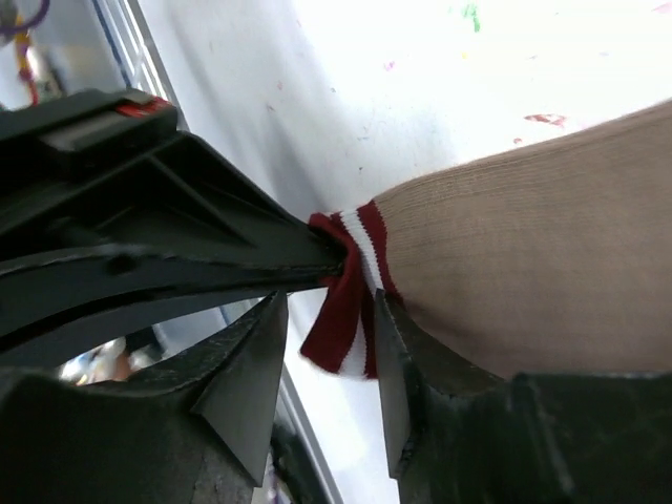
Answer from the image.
- For this image, determine the depth of the spot at pixel <95, 33>. Give it in inches. Format: JSON
- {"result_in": 15.0}
- Report the depth value at the spot at pixel <336, 76>. Give it in inches. Format: JSON
- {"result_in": 5.6}
- camera to the spot at pixel <217, 363> distance pls
Give it in inches. Format: JSON
- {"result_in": 3.3}
